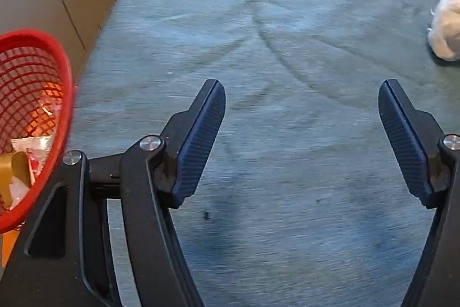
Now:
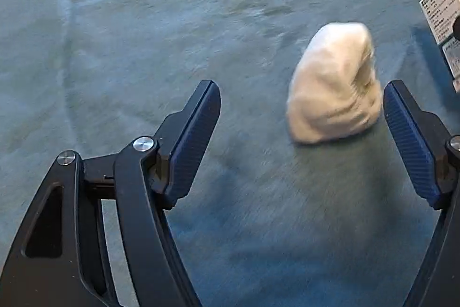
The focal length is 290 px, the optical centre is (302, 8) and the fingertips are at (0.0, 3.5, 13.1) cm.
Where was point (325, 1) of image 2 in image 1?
out of view
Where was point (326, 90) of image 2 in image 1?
out of view
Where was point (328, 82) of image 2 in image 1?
out of view
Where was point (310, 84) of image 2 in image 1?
[451, 16]
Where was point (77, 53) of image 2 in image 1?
[265, 5]
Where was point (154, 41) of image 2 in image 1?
[328, 3]
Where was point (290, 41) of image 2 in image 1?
[418, 11]
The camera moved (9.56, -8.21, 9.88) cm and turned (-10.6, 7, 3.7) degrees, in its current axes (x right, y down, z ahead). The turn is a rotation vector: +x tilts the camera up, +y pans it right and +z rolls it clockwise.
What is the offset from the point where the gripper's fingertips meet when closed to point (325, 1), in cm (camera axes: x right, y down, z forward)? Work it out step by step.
Match in image 1: out of view, so can't triangulate
Depth by eye ≈ 23.7 cm
Right of the camera = (x − centre x) × depth ÷ focal length = (325 − 302) × 23.7 ÷ 290 = 1.9 cm
Down from the camera = (y − centre y) × depth ÷ focal length = (1 − 8) × 23.7 ÷ 290 = -0.6 cm
From the fingertips = (right, down, depth) − fingertips = (1.9, -0.6, 23.7) − (0.0, 3.5, 13.1) = (1.9, -4.1, 10.6) cm
Is that point where the fingertips would close? no
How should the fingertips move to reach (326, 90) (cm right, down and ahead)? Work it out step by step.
Match in image 1: out of view, so can't triangulate
Depth by eye ≈ 13.5 cm
Right of the camera = (x − centre x) × depth ÷ focal length = (326 − 302) × 13.5 ÷ 290 = 1.1 cm
Down from the camera = (y − centre y) × depth ÷ focal length = (90 − 8) × 13.5 ÷ 290 = 3.8 cm
From the fingertips = (right, down, depth) − fingertips = (1.1, 3.8, 13.5) − (0.0, 3.5, 13.1) = (1.1, 0.3, 0.4) cm
Is that point where the fingertips would close? yes
